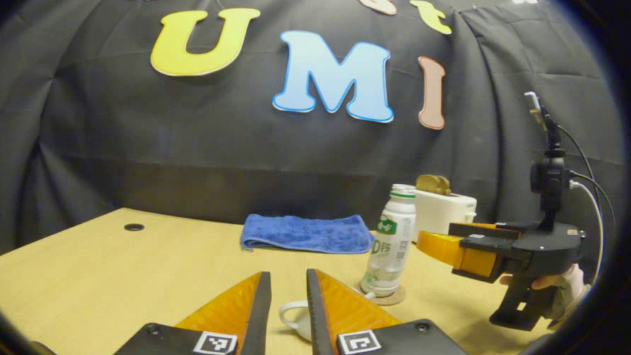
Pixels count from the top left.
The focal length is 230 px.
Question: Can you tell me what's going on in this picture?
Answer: A gripper's orange-tipped fingers reach over a light wooden table with a bottle, a blue towel, a toaster and a partly hidden white cup-like object, while a second gripper is held at the right in front of a black curtain with colorful letters.

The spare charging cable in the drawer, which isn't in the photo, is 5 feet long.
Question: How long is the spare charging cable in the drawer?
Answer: The spare charging cable is 5 feet long.

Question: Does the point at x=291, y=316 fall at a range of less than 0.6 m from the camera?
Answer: yes

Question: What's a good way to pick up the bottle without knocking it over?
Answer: Grip it gently around the middle of its body and lift it straight up.

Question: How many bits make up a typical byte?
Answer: Eight bits

